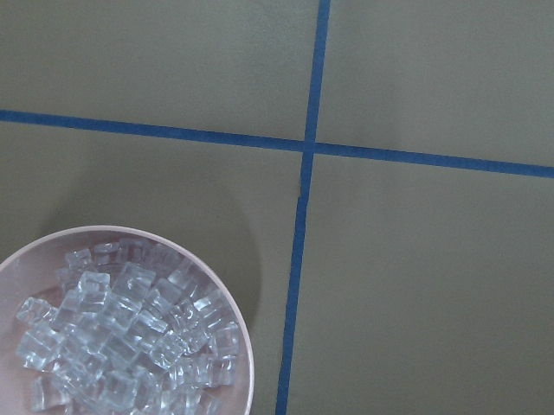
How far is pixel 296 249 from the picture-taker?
1.197 ft

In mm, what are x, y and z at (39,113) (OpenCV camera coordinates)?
(-214, -83, 358)

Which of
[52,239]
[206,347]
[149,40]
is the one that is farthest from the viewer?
[149,40]

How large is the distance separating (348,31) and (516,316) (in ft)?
1.00

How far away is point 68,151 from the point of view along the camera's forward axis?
35.9 cm

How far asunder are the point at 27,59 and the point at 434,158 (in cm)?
37.7

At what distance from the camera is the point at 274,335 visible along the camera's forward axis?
36.6 centimetres

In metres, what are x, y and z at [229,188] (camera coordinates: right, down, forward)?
(-0.044, -0.017, 0.362)

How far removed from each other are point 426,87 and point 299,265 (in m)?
0.20

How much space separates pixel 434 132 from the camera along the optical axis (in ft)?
1.20

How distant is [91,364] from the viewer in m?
0.31

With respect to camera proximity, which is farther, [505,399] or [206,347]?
[505,399]

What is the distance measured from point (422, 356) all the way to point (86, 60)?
0.41 m

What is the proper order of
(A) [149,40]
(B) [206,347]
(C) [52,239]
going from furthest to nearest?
(A) [149,40], (B) [206,347], (C) [52,239]

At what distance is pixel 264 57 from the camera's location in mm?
361

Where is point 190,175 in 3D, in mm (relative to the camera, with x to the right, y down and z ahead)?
(-79, -28, 362)

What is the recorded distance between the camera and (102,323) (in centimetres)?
30.7

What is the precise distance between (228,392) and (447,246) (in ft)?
0.75

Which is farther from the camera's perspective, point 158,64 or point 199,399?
point 158,64

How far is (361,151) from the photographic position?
1.194 ft

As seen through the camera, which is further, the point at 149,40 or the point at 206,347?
the point at 149,40

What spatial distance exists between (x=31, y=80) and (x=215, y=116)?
0.550 feet

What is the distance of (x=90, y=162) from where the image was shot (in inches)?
14.16
